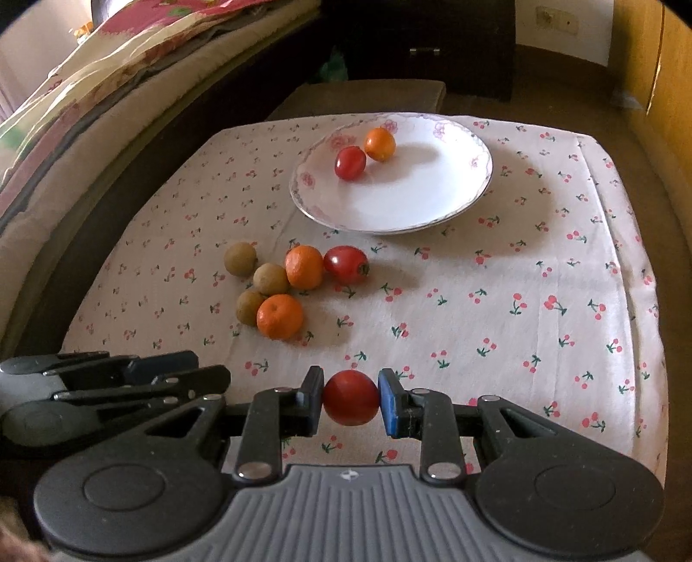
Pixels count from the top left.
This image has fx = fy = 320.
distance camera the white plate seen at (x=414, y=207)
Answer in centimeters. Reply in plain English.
The z-distance from the camera to the white plate seen at (x=414, y=207) is 27.2 centimeters.
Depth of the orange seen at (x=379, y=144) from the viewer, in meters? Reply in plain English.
The depth of the orange seen at (x=379, y=144) is 0.294 meters.
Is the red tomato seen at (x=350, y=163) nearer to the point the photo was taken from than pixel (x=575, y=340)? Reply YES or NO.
NO.
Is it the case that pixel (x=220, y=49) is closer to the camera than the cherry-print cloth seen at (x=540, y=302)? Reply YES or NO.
NO.
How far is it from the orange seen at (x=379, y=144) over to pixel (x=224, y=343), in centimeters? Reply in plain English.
The orange seen at (x=379, y=144) and pixel (x=224, y=343) are 23.6 centimeters apart.
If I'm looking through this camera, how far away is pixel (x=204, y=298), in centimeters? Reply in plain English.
Pixel (x=204, y=298) lies at roughly 27.9 centimeters from the camera.
